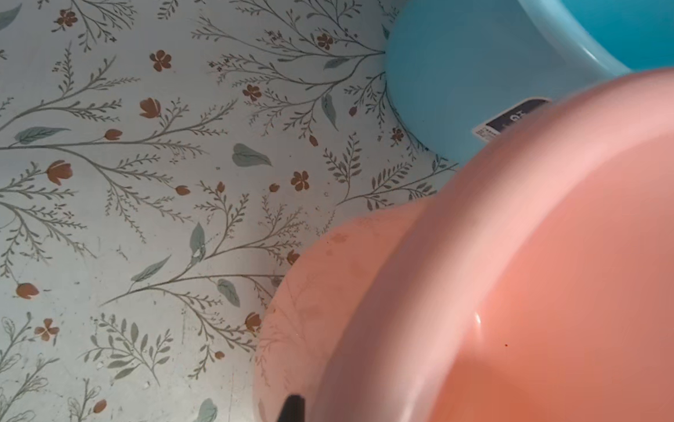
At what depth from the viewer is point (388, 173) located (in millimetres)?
355

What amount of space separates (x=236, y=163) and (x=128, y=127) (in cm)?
8.2

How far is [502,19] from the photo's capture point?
225 millimetres

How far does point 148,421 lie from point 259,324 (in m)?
0.088

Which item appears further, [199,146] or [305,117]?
[305,117]

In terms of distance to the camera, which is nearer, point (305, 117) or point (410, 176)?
point (305, 117)

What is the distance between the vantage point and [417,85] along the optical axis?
31.3 centimetres

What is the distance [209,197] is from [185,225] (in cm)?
2.6

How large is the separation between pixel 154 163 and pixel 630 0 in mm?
384

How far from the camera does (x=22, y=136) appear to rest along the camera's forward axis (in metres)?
0.256

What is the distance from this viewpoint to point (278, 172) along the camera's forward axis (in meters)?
0.317

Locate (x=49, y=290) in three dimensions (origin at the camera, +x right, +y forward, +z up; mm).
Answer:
(-184, 245, -47)

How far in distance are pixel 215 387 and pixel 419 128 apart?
24.9cm

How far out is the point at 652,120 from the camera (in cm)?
7.1

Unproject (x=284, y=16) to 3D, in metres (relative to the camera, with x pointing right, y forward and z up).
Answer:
(-0.049, 0.350, 0.167)

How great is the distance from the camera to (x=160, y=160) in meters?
0.286

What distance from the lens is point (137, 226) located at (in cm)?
27.1

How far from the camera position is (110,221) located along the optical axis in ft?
0.871

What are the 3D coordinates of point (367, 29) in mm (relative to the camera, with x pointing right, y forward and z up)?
(30, 381, 168)

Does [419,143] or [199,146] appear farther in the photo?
[419,143]

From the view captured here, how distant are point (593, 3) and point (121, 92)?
0.385 metres

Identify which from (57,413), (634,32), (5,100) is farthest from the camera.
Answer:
(634,32)

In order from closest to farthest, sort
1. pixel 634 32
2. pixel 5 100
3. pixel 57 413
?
pixel 57 413 → pixel 5 100 → pixel 634 32
